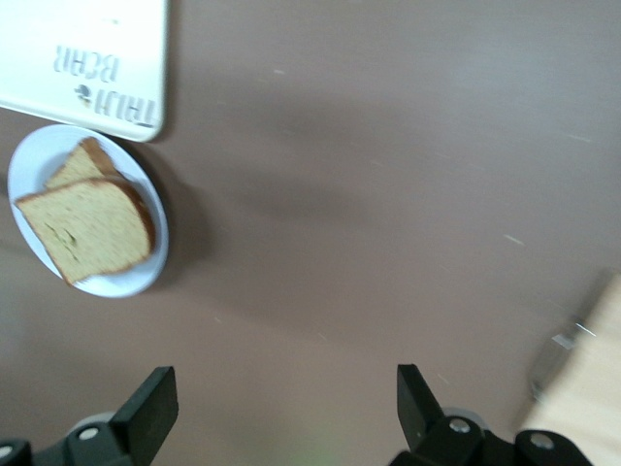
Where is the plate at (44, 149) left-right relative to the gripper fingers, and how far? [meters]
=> Left 0.305 meters
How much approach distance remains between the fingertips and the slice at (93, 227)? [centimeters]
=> ~25.3 centimeters
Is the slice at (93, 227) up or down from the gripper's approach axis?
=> Up
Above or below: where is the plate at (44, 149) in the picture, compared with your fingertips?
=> Above
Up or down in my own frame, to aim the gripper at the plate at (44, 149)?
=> Up
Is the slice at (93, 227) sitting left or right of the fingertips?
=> Left
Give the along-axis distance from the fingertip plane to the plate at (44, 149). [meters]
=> ~0.296 meters
